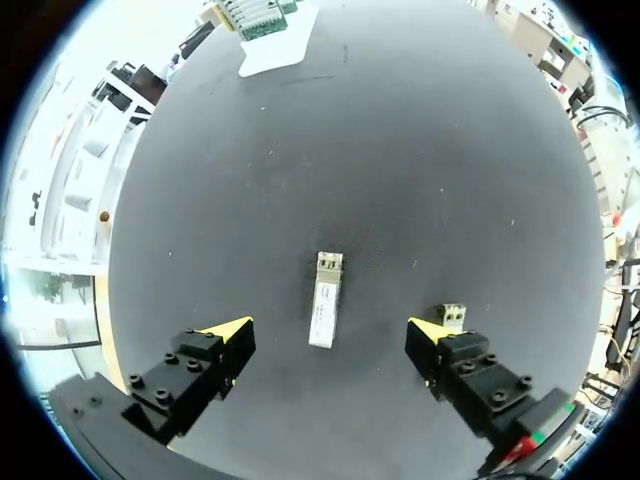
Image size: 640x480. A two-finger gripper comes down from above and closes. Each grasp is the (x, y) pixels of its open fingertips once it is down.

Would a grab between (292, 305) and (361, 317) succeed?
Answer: Yes

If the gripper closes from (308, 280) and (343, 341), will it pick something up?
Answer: No

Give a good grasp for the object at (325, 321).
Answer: [[297, 296], [357, 305]]

